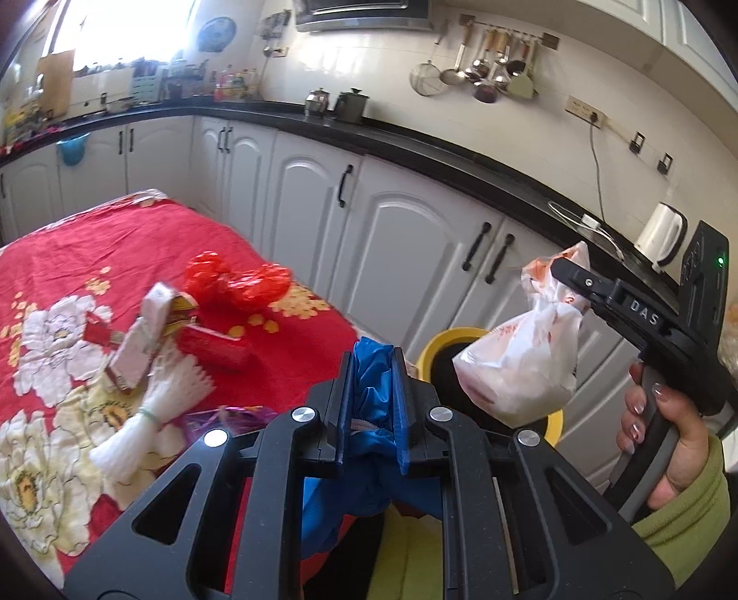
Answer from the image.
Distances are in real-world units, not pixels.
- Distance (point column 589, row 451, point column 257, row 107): 177.7 cm
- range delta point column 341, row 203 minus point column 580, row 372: 25.1 cm
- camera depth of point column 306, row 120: 76.7 cm
